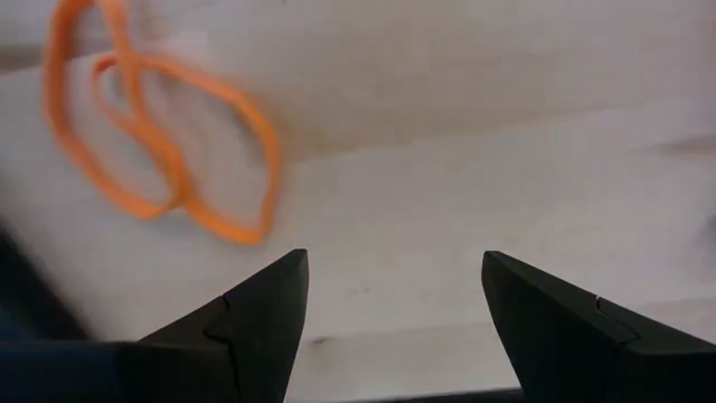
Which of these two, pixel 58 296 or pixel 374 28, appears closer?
pixel 374 28

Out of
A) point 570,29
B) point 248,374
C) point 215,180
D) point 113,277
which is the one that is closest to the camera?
point 248,374

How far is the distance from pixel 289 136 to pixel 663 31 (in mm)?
110

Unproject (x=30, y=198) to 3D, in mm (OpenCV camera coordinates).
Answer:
(-123, -2, 134)

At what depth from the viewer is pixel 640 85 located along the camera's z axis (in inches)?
4.11

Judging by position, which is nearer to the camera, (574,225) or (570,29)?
(570,29)

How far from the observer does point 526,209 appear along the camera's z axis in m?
0.128

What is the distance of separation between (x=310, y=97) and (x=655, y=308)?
0.540 feet

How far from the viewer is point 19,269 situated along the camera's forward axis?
0.147m

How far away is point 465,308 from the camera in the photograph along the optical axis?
15.6 cm

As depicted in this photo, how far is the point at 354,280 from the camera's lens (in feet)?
0.491

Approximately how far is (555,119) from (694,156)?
0.159ft

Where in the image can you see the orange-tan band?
[157, 146]

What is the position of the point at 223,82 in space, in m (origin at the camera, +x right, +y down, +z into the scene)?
(-0.041, -0.037, 0.109)

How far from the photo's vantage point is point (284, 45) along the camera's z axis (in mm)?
103

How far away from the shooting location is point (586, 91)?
0.106 meters

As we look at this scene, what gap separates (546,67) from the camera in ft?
0.338

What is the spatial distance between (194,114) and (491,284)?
0.102 metres
